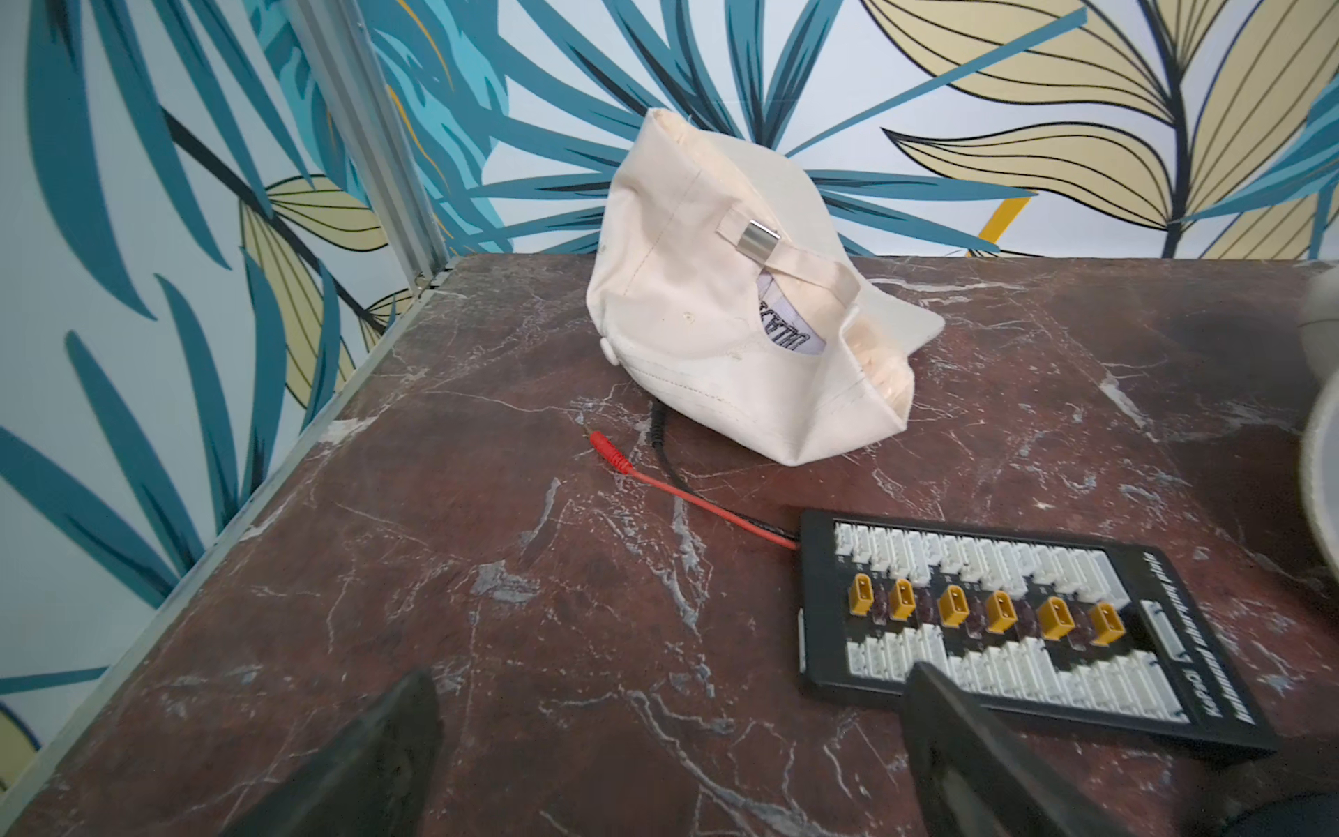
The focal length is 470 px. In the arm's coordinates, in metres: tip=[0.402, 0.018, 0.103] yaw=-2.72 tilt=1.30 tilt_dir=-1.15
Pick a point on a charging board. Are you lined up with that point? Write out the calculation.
Charging board: pixel (1015, 616)
Spot straight below the gripper: (671, 792)
Gap right in the picture: about 0.129 m
Gap up in the picture: about 0.045 m
Picture right, in the arm's axes = (cos(yaw), sin(yaw)) = (cos(-2.72), sin(-2.72)) = (-0.912, -0.409)
Picture up, in the arm's axes = (-sin(yaw), cos(yaw)) = (0.409, -0.912)
Move = gap right * picture right + gap up * picture up = 0.129 * (-0.912, -0.409) + 0.045 * (0.409, -0.912) = (-0.099, -0.094) m
New position = tip + move = (0.402, 0.018) + (-0.099, -0.094) = (0.303, -0.076) m
Length of the move = sqrt((-0.099)^2 + (-0.094)^2) = 0.137 m
Lined up (within 0.02 m)? 0.137 >= 0.02, so no
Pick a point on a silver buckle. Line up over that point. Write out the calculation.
Silver buckle: pixel (760, 236)
Spot straight below the gripper: (671, 792)
Gap right in the picture: about 0.056 m
Gap up in the picture: about 0.248 m
Picture right, in the arm's axes = (cos(yaw), sin(yaw)) = (cos(-2.72), sin(-2.72)) = (-0.912, -0.409)
Picture up, in the arm's axes = (-sin(yaw), cos(yaw)) = (0.409, -0.912)
Move = gap right * picture right + gap up * picture up = 0.056 * (-0.912, -0.409) + 0.248 * (0.409, -0.912) = (0.050, -0.249) m
New position = tip + move = (0.402, 0.018) + (0.050, -0.249) = (0.452, -0.231) m
Length of the move = sqrt(0.050^2 + (-0.249)^2) = 0.254 m
Lined up to begin with (within 0.02 m)? 0.254 >= 0.02, so no
